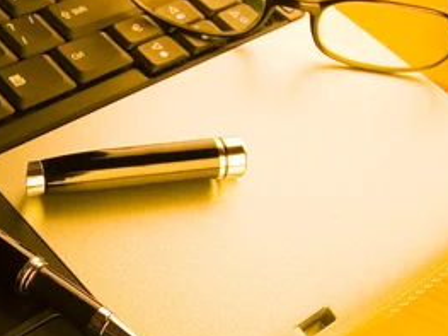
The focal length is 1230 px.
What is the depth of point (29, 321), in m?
0.323
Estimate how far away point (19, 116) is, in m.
0.366
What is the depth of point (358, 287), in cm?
34.2
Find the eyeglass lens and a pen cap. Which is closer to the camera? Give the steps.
Eyeglass lens: at (396, 31), depth ≈ 45.8 cm
Pen cap: at (138, 166), depth ≈ 35.0 cm
Compare the depths: 35.0 < 45.8
Answer: pen cap
